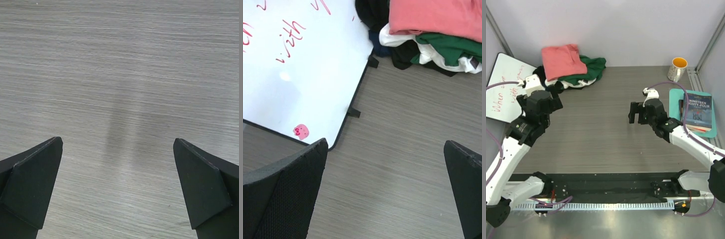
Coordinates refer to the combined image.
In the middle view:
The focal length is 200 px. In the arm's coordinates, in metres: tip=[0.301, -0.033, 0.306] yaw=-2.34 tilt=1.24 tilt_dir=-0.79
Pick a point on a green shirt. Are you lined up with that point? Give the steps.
Green shirt: pixel (466, 47)
Going straight down, the gripper lands at: (378, 177)
Gap right in the picture ≈ 0.169 m
Gap up in the picture ≈ 0.242 m
Picture right, in the arm's axes = (cos(yaw), sin(yaw)) = (cos(-2.34), sin(-2.34)) = (-0.696, -0.718)
Picture up, in the arm's axes = (-sin(yaw), cos(yaw)) = (0.718, -0.696)
Move = gap right · picture right + gap up · picture up = 0.169 · (-0.696, -0.718) + 0.242 · (0.718, -0.696) = (0.056, -0.290) m
Goal = tip + move = (0.301, -0.033) + (0.056, -0.290) = (0.357, -0.323) m
Distance to move = √(0.056² + (-0.290)²) = 0.295 m
Lined up (within 0.02 m)? 0.295 ≥ 0.02, so no
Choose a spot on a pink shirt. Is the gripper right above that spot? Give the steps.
Pink shirt: pixel (442, 20)
Going straight down, the gripper lands at: (378, 177)
Gap right in the picture ≈ 0.110 m
Gap up in the picture ≈ 0.275 m
Picture right, in the arm's axes = (cos(yaw), sin(yaw)) = (cos(-2.34), sin(-2.34)) = (-0.696, -0.718)
Picture up, in the arm's axes = (-sin(yaw), cos(yaw)) = (0.718, -0.696)
Move = gap right · picture right + gap up · picture up = 0.110 · (-0.696, -0.718) + 0.275 · (0.718, -0.696) = (0.121, -0.270) m
Goal = tip + move = (0.301, -0.033) + (0.121, -0.270) = (0.422, -0.303) m
Distance to move = √(0.121² + (-0.270)²) = 0.296 m
Lined up (within 0.02 m)? 0.296 ≥ 0.02, so no
